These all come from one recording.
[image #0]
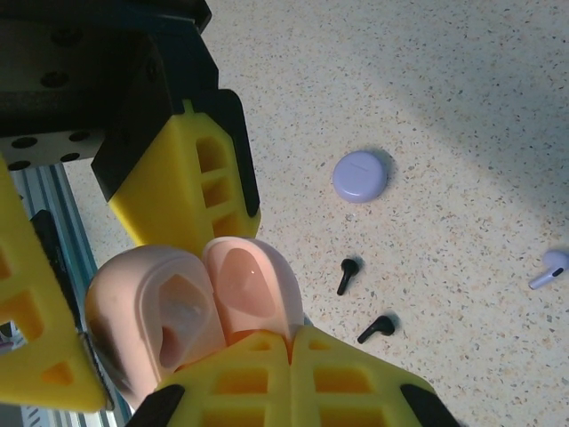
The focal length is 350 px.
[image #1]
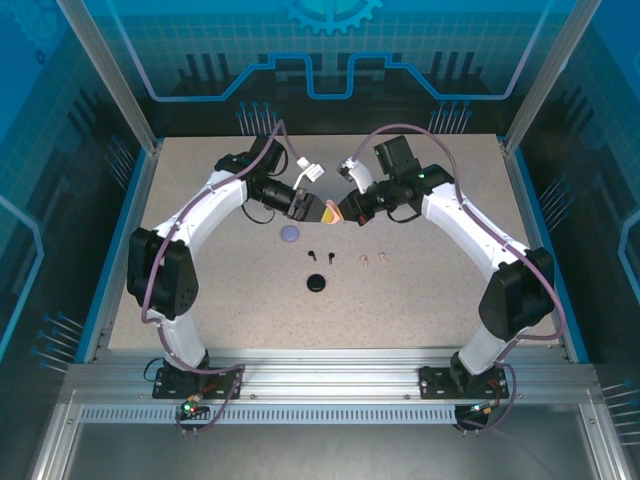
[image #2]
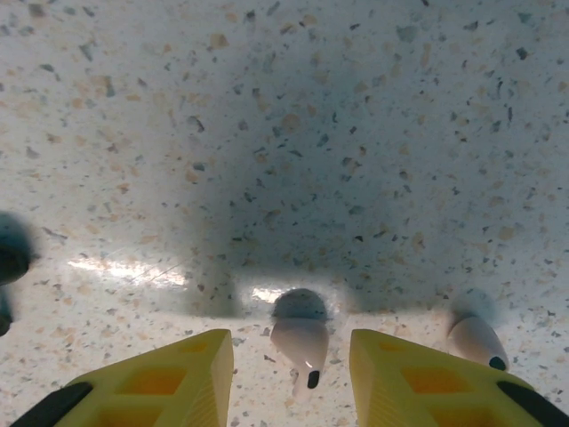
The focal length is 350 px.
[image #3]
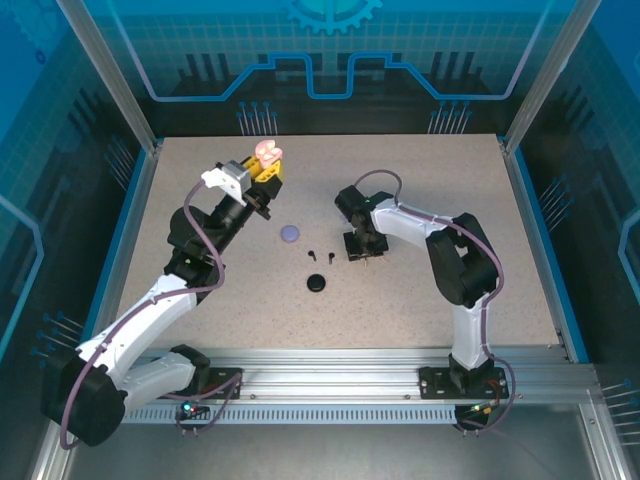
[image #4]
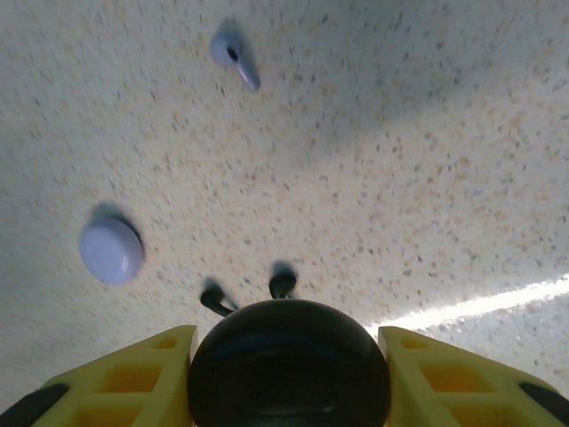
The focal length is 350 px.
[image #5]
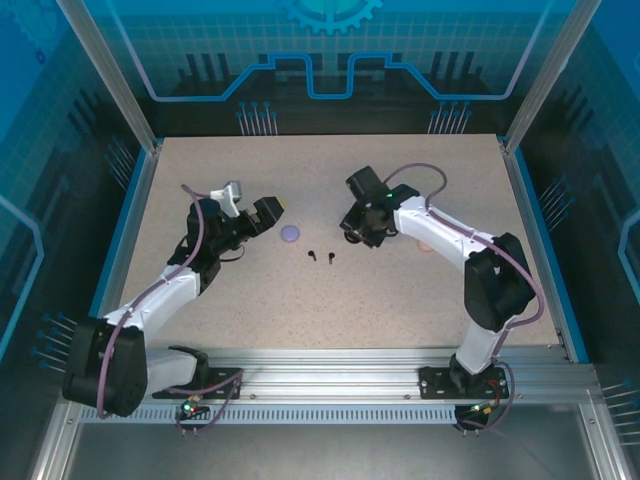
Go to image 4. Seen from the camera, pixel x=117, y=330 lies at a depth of 290 mm.
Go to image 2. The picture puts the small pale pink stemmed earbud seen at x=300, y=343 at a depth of 93 mm.
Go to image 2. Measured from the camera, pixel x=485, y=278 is 99 mm away.
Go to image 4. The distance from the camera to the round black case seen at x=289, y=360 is 72 mm.
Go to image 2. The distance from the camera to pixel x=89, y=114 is 84 mm.
